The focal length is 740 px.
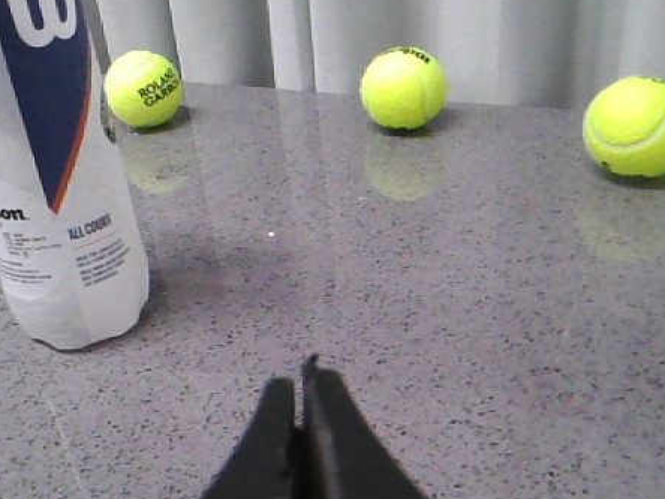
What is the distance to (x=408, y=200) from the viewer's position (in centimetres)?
50.4

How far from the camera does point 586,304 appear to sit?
1.288ft

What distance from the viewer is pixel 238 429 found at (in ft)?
1.077

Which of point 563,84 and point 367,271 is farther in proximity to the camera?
point 563,84

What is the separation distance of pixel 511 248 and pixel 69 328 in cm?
25.4

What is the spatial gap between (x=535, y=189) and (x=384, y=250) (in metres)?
0.126

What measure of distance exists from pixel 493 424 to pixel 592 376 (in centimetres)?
5.7

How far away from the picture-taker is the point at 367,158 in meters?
0.569

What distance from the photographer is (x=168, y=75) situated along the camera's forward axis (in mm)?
629

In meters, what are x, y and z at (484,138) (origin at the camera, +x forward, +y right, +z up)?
(0.585, 0.119, 0.087)

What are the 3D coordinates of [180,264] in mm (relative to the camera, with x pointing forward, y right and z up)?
(451, -94, -9)

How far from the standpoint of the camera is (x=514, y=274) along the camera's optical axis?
1.381 ft

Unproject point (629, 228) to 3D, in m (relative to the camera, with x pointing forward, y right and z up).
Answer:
(0.457, 0.178, 0.013)

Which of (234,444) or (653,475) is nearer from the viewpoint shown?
(653,475)

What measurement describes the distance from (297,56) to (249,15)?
70 mm

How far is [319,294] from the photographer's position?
1.358 feet

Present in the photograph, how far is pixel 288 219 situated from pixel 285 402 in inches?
15.50

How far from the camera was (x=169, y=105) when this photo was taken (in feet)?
2.096

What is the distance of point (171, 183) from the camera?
552 millimetres

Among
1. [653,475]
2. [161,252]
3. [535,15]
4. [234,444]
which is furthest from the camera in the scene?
[535,15]

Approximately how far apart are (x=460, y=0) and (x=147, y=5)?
332 millimetres

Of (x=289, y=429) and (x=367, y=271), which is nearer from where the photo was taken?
(x=289, y=429)

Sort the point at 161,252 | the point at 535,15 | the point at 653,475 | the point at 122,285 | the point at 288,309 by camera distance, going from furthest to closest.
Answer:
the point at 535,15
the point at 161,252
the point at 288,309
the point at 122,285
the point at 653,475
